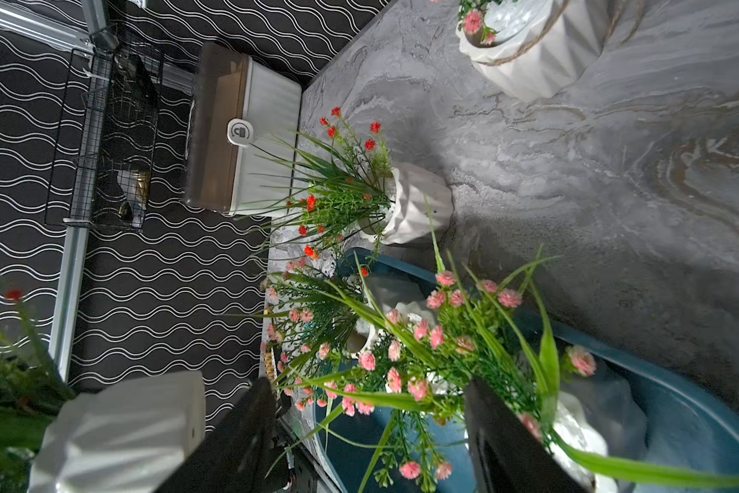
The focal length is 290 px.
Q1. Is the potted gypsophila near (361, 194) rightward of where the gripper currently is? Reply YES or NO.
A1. NO

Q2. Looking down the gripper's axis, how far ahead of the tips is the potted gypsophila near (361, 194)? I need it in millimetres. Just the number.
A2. 183

